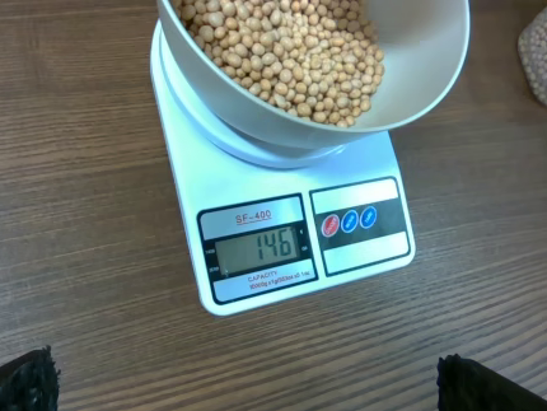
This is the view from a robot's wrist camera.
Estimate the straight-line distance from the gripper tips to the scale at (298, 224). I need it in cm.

about 16.8cm

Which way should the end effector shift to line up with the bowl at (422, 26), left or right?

right

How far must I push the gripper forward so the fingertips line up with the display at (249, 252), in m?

about 0.144m

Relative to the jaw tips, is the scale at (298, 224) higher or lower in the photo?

higher

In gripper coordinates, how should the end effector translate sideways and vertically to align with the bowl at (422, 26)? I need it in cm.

9.6cm right; 7.4cm up

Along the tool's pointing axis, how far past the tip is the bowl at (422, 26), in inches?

about 7.7in

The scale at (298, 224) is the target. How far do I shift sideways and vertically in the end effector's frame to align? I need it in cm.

2.5cm right; 3.8cm down

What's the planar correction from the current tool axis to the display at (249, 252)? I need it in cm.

0.5cm left; 4.8cm down

